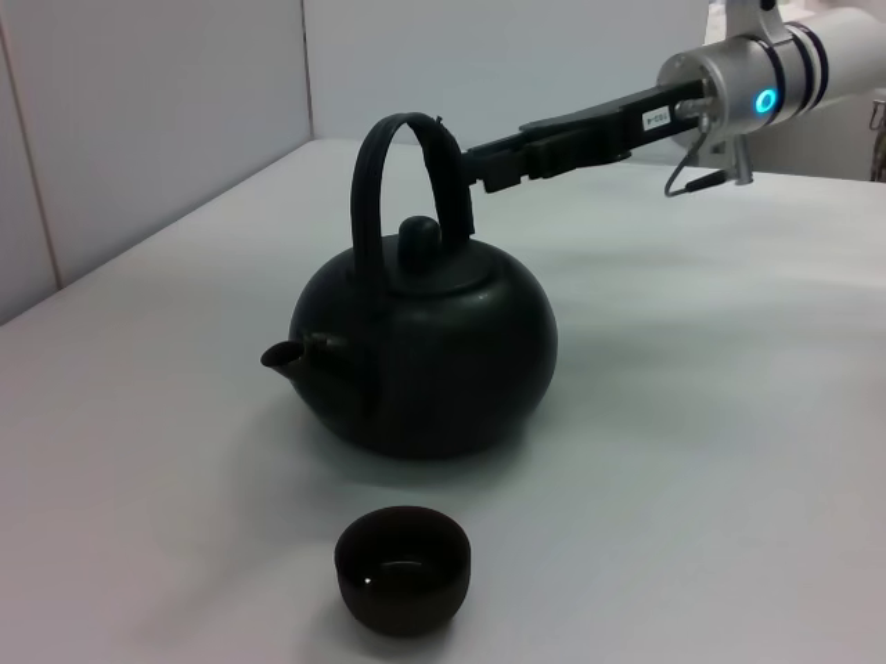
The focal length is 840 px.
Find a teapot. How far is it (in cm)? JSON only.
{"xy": [420, 352], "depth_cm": 36.8}
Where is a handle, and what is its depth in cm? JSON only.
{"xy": [440, 151], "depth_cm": 40.7}
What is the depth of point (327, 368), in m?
0.349
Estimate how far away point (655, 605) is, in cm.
33.0
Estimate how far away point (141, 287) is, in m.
0.595
